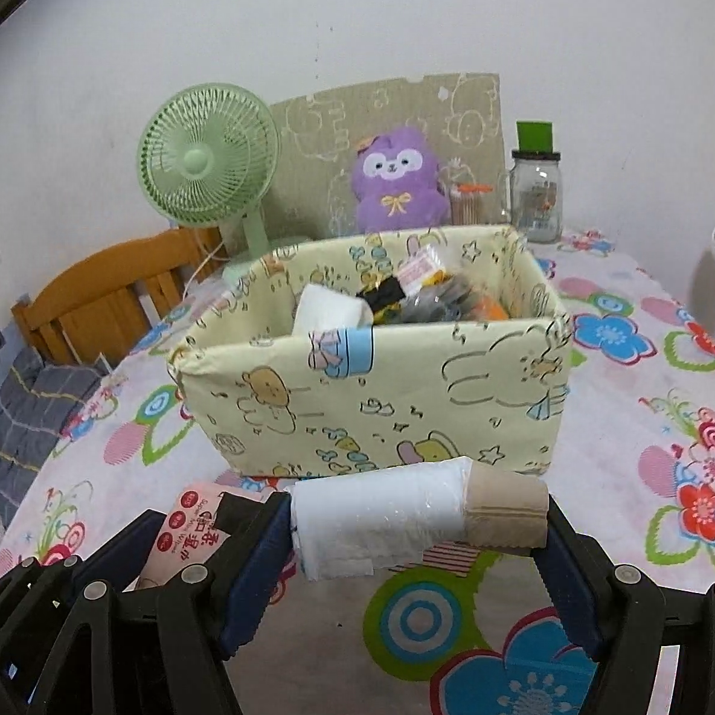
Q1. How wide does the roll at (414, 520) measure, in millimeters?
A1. 27 mm.

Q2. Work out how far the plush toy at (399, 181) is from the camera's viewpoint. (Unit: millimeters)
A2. 471 mm.

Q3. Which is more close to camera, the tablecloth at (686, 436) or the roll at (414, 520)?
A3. The roll.

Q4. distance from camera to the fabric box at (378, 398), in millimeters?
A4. 163 mm.

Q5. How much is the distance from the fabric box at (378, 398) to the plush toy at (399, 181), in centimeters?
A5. 44.3 cm.

